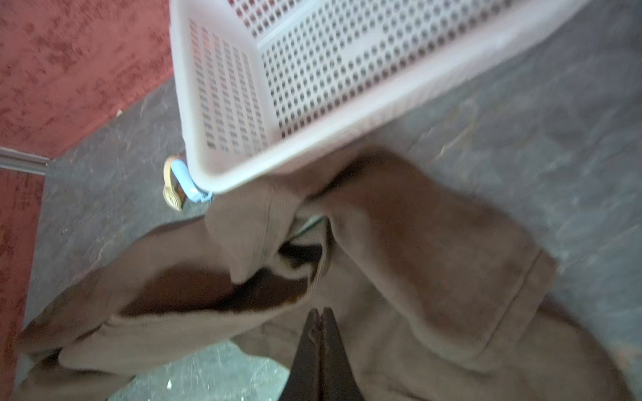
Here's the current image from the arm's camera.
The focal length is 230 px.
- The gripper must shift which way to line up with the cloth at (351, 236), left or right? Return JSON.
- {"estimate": "right"}
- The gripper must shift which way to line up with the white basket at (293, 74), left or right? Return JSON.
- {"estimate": "left"}
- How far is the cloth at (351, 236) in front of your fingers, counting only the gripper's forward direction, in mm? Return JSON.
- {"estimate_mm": 77}
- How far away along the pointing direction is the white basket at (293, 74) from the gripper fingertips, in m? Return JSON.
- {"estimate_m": 0.27}
